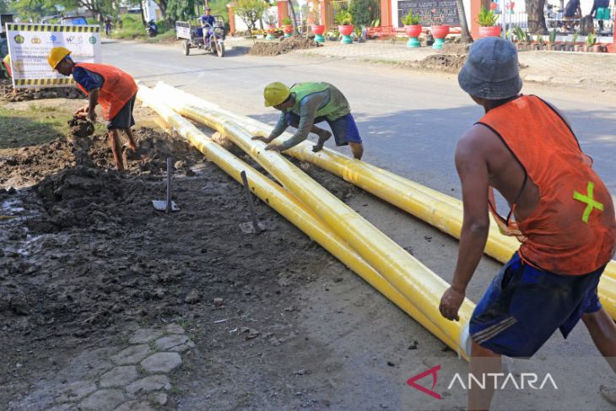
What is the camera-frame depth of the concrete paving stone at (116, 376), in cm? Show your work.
Edge pixels: (100, 378), (138, 375)
Physical size parallel to the image plane ≈ 20.4 cm
Size in pixels = √((138 − 100)² + (378 − 375)²) = 38 px
Focal length ≈ 640 px
Depth = focal length × physical size / size in pixels = 640 × 20.4 / 38 = 343.6 cm
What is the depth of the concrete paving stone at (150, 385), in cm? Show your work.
Edge pixels: (125, 387), (170, 381)
Physical size parallel to the image plane ≈ 23.4 cm
Size in pixels = √((170 − 125)² + (387 − 381)²) = 45 px
Depth = focal length × physical size / size in pixels = 640 × 23.4 / 45 = 332.8 cm
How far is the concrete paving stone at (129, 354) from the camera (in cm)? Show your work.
Edge pixels: (115, 364), (149, 346)
Physical size parallel to the image plane ≈ 21.7 cm
Size in pixels = √((149 − 115)² + (364 − 346)²) = 38 px
Depth = focal length × physical size / size in pixels = 640 × 21.7 / 38 = 365.5 cm
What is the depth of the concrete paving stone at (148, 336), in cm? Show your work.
Edge pixels: (130, 337), (162, 334)
Physical size parallel to the image plane ≈ 19.5 cm
Size in pixels = √((162 − 130)² + (337 − 334)²) = 32 px
Depth = focal length × physical size / size in pixels = 640 × 19.5 / 32 = 390.0 cm
